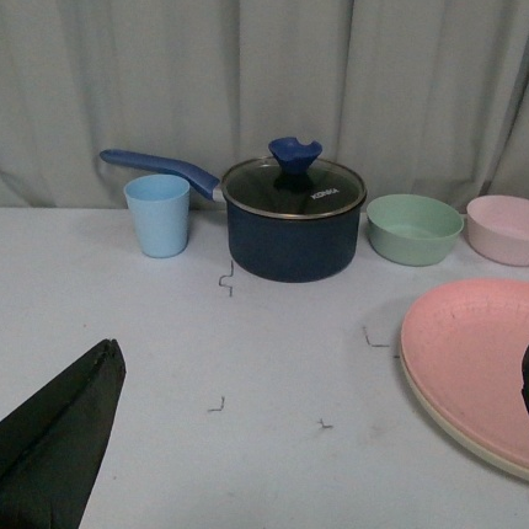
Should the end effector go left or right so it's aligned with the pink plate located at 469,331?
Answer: right
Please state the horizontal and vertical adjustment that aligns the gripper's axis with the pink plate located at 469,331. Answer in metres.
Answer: 0.191 m to the right and 0.250 m down
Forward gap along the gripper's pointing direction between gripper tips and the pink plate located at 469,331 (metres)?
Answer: 0.296 m
